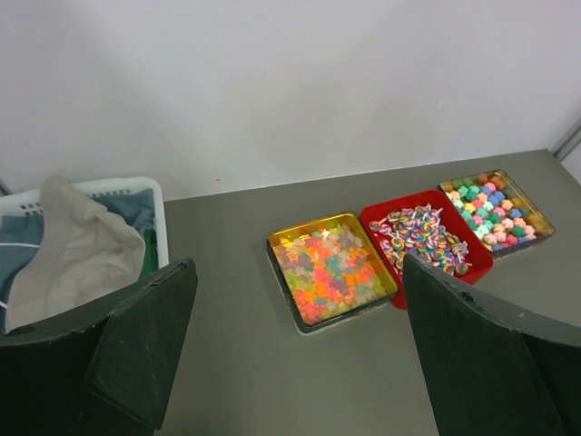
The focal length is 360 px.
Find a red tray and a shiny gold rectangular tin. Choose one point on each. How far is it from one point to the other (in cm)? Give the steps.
Red tray: at (478, 256), depth ≈ 63.3 cm
Shiny gold rectangular tin: at (283, 236), depth ≈ 63.1 cm
Difference in the image plane ≈ 35.2 cm
Depth difference = 63.3 - 63.1 = 0.2 cm
Straight-line distance = sqrt(difference in the image plane^2 + depth difference^2) = sqrt(35.2^2 + 0.2^2) = 35.2 cm
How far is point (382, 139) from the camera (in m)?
0.710
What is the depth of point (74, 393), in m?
0.071
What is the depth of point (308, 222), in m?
0.640
